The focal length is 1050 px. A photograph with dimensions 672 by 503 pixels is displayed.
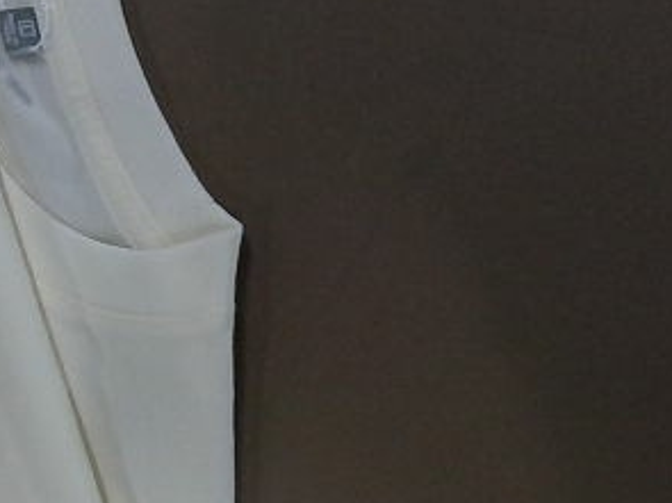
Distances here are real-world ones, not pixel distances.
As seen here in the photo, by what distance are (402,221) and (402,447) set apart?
61 millimetres

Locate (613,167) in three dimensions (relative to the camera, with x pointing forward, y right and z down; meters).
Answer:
(0.268, 0.071, -0.021)

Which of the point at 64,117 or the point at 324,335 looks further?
the point at 64,117

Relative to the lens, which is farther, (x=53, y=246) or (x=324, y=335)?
(x=53, y=246)

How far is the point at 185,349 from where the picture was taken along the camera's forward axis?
0.306 m

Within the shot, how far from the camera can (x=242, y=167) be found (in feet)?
0.998

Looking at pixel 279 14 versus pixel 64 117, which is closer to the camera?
pixel 279 14

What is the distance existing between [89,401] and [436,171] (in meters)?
0.126

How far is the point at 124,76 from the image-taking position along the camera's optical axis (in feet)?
1.042

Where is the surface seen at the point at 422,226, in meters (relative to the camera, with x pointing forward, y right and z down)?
(0.285, 0.023, -0.007)

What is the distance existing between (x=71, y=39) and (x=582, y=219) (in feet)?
0.534

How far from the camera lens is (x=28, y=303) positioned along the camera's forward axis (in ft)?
1.067

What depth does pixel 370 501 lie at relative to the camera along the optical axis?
0.286 meters

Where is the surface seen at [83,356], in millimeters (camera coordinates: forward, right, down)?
(319, -76, 32)

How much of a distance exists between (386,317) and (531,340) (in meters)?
0.040

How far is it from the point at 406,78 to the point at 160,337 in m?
0.103

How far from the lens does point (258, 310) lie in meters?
0.300

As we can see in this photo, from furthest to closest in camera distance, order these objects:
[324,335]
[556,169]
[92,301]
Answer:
[92,301] → [324,335] → [556,169]

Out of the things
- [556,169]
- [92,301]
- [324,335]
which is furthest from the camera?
[92,301]

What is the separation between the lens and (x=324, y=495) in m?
0.291

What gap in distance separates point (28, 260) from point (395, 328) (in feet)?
0.391

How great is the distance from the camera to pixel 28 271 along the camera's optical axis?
0.326 meters

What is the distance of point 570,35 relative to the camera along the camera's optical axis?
27.3 centimetres
